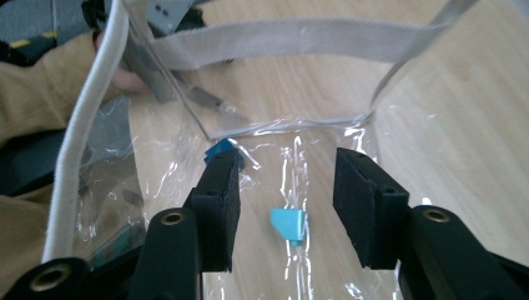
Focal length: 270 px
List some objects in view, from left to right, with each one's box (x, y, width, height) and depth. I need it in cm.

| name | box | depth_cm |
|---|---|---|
| clear plastic bag | [75, 0, 372, 299] | 33.2 |
| light blue block | [271, 209, 35, 37] | 25.9 |

